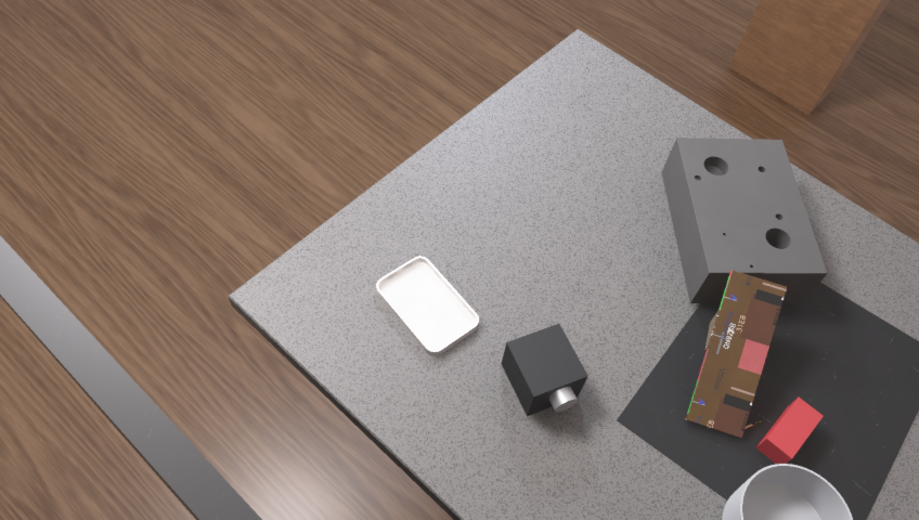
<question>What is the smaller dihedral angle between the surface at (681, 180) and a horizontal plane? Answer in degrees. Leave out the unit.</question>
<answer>89</answer>
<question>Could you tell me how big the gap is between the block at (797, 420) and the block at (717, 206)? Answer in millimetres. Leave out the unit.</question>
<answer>145</answer>
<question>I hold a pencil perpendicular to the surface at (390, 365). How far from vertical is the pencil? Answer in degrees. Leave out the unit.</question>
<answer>0</answer>
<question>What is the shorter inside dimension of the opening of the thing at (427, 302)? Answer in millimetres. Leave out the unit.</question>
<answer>75</answer>
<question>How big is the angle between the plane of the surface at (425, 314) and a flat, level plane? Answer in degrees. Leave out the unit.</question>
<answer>0</answer>
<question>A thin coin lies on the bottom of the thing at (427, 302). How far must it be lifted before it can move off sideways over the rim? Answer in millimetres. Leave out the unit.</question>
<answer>9</answer>
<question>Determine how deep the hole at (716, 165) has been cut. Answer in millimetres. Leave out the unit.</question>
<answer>19</answer>
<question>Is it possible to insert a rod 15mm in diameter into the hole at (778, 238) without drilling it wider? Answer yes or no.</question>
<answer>yes</answer>
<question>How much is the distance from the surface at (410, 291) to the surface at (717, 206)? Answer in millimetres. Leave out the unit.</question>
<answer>415</answer>
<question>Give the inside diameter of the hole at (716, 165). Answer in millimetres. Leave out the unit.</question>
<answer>33</answer>
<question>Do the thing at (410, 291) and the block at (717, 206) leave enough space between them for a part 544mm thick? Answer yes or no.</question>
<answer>no</answer>
